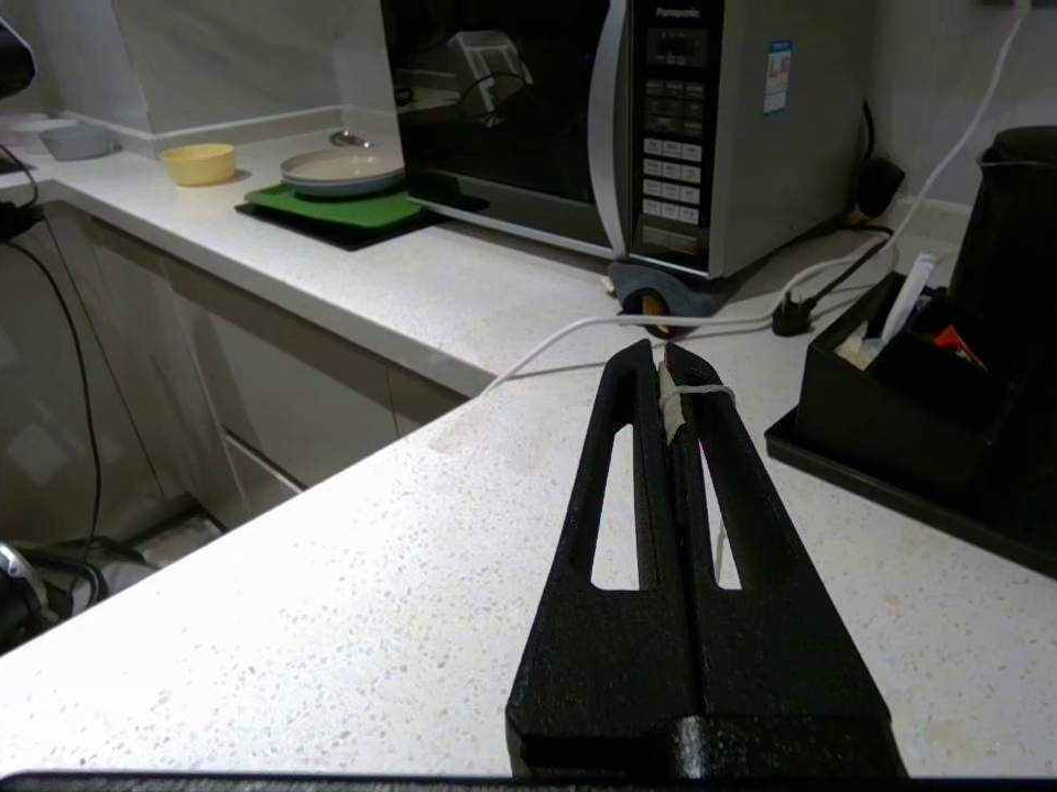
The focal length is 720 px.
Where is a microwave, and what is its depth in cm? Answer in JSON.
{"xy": [632, 128], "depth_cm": 68.0}
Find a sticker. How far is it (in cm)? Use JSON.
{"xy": [778, 53], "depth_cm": 65.8}
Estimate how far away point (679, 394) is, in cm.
10.8
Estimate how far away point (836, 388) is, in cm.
45.8
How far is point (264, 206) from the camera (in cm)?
96.7
